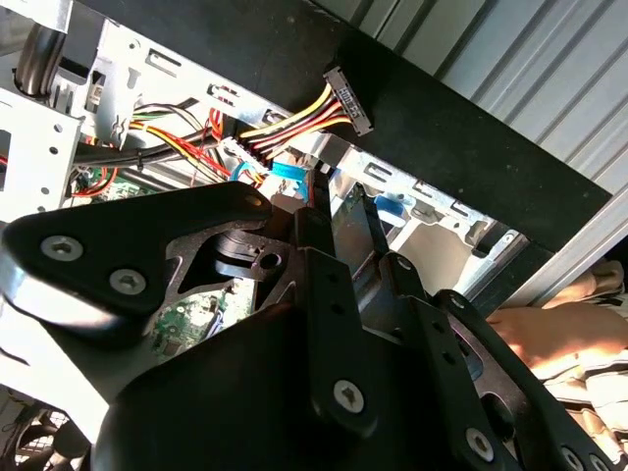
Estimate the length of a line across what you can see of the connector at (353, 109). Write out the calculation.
True span ≈ 2.3 cm
Opposite edges: (331, 70), (366, 132)
Apparent span = √((366 − 331)² + (132 − 70)²) = 71 px
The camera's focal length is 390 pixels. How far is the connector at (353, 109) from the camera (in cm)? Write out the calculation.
Depth = focal length × true span / apparent span = 390 × 2.3 / 71 = 12.6 cm
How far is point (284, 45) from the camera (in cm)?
12.9
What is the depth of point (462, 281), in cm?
20.7
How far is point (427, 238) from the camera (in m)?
0.284
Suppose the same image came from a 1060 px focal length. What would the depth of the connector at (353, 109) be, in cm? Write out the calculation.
Depth = focal length × true span / apparent span = 1060 × 2.3 / 71 = 34.3 cm
